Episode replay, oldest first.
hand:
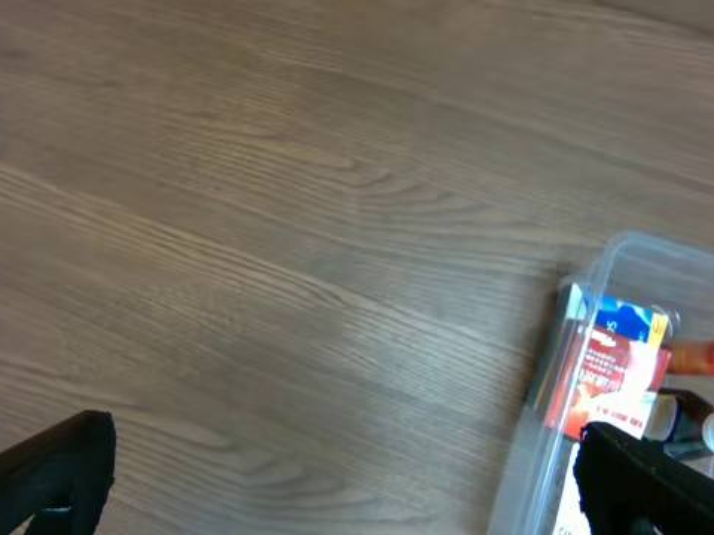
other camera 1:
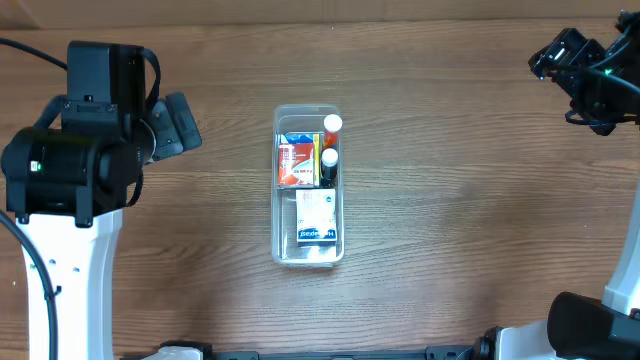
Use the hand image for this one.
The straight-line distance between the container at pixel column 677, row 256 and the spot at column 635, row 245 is 0.03 m.
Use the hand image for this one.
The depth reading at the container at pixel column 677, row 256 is 0.36 m.
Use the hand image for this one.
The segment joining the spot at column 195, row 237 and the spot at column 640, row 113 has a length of 0.45 m.
